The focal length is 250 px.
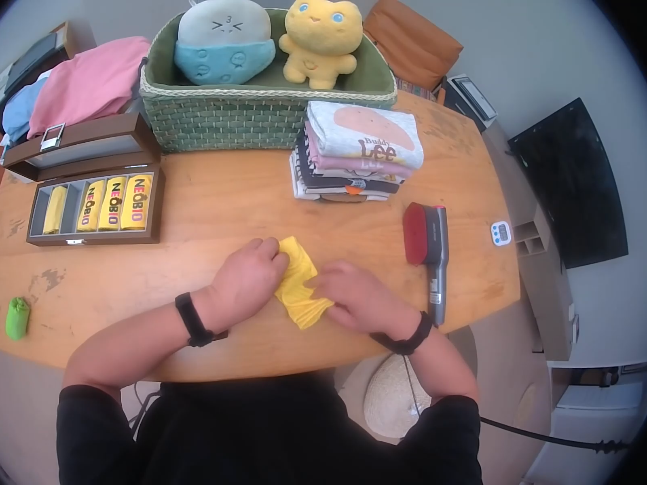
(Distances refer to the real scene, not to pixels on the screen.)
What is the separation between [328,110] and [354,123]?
0.039m

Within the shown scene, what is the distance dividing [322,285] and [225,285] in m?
0.138

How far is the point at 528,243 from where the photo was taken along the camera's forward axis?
1627 millimetres

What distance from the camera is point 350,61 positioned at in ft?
1.405

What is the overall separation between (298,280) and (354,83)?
1.396ft

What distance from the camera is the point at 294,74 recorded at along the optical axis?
472 millimetres

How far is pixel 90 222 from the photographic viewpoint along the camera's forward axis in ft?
0.872

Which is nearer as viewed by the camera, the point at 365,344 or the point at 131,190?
the point at 131,190

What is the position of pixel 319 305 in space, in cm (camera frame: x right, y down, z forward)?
(-0.5, 9.0, 35.2)

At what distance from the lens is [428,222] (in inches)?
17.41

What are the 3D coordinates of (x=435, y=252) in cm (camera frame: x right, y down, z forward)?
(22.2, 1.8, 45.3)

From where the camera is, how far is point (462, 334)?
1528mm

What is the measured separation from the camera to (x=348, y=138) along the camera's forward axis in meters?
0.298

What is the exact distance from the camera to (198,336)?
0.259 meters

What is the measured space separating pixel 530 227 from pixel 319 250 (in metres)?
2.159

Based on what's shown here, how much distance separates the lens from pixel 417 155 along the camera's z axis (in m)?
0.356

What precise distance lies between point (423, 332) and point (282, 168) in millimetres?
370

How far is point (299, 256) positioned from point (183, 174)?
0.826ft

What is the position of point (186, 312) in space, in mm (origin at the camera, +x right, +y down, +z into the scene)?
(-165, 84, 259)
